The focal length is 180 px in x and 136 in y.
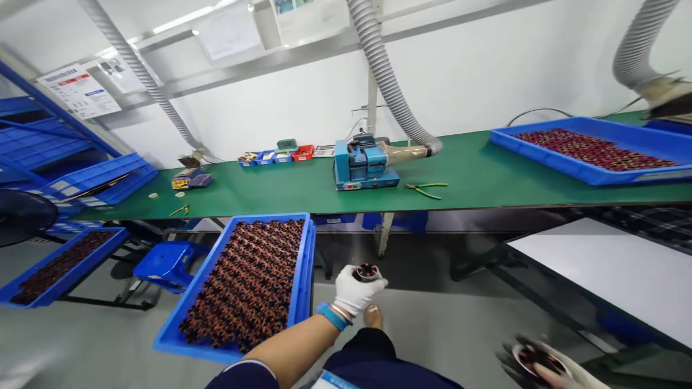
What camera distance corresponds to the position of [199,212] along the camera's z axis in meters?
1.158

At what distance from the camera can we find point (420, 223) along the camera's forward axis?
4.593 feet

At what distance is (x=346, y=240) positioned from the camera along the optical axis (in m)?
1.611

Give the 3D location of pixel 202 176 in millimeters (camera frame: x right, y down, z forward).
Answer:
(-1002, -174, 1077)

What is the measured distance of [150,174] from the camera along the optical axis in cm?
127.3

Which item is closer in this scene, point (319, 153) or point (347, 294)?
point (347, 294)

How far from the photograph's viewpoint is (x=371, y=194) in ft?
3.207

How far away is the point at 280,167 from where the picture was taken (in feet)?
4.080

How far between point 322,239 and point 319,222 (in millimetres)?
307

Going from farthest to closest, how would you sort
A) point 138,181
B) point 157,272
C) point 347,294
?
point 138,181 > point 157,272 > point 347,294

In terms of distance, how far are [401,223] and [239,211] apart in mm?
1202

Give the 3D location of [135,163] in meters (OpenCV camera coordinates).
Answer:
(-1.713, -0.348, 1.117)

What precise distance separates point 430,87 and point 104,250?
3065 millimetres

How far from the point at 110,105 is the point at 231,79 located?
0.764 m

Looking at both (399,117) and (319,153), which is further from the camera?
(319,153)

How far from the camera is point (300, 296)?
1.613 ft

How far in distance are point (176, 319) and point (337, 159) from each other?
2.949 ft

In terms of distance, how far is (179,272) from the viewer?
91.1 centimetres

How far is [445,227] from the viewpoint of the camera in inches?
56.69

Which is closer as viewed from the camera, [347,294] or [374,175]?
[347,294]

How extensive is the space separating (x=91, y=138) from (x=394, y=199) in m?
2.373

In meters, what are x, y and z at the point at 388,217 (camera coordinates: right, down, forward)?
(0.190, 0.151, 0.960)

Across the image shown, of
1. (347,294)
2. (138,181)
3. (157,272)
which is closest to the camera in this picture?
(347,294)
